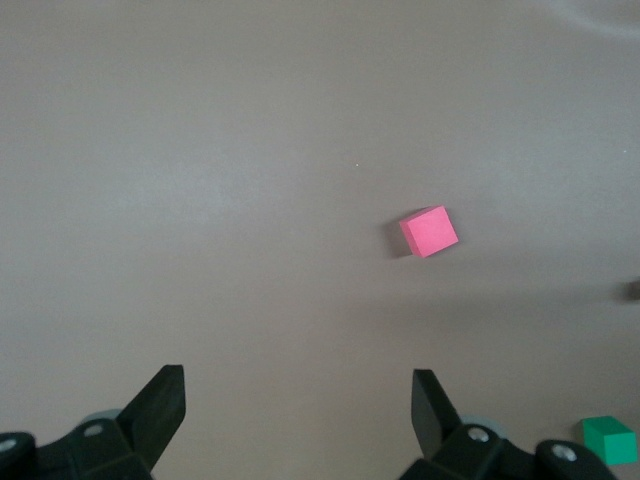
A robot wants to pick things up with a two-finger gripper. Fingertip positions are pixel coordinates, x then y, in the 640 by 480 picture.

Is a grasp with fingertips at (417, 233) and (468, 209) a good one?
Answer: No

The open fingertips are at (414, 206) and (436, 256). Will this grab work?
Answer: Yes

